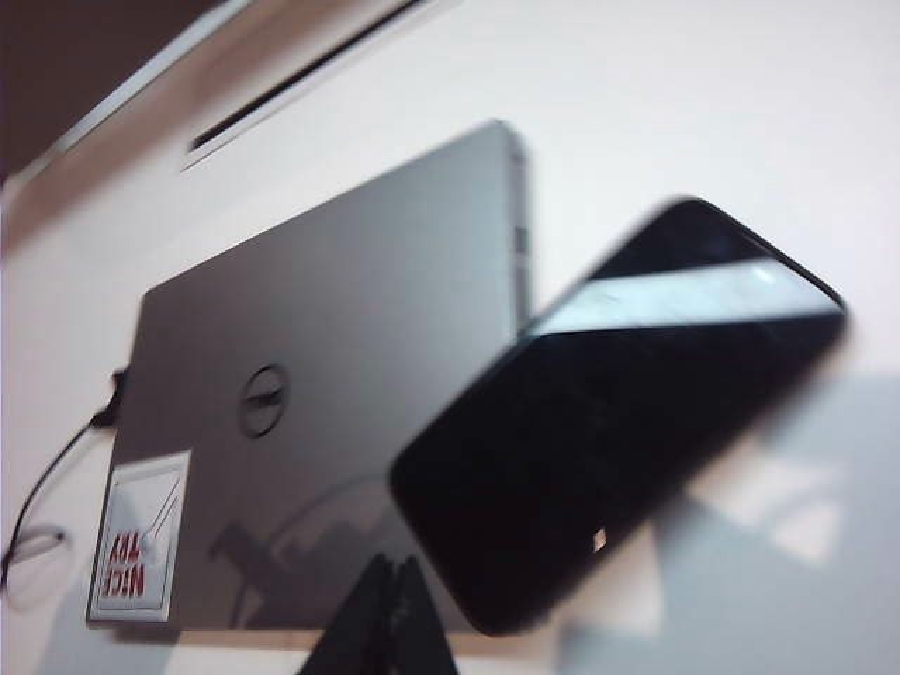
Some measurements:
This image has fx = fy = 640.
Estimate how far the phone sits to the left or right of the gripper tips.
[1] 62 mm to the left
[2] 62 mm to the right
Answer:
2
